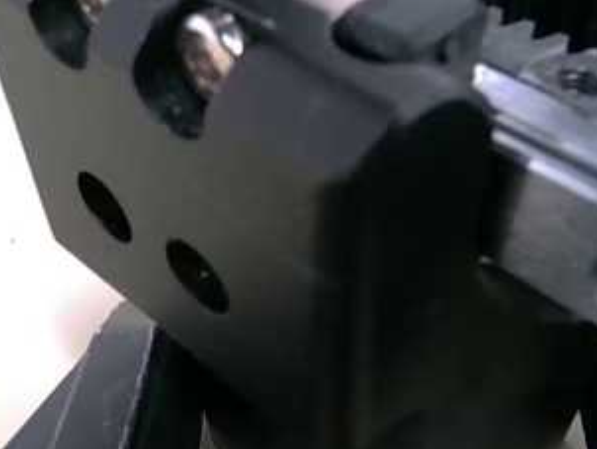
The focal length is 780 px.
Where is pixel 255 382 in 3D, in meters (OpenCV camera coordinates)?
(-0.003, 0.012, 0.058)

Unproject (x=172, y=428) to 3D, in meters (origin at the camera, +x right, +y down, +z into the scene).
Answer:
(-0.011, 0.019, 0.072)

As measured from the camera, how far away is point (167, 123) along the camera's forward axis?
53 millimetres

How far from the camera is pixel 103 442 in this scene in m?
0.064

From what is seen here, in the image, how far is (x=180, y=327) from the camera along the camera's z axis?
6.1 cm

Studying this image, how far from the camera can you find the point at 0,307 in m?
0.115

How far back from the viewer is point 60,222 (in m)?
0.066

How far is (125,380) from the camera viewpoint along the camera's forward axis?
0.070m

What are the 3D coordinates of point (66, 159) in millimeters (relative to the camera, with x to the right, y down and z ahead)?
(-18, -5, 62)

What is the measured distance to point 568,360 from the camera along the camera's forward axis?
0.222 feet

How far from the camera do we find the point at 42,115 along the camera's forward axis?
0.202ft

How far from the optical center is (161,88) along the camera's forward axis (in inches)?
2.13
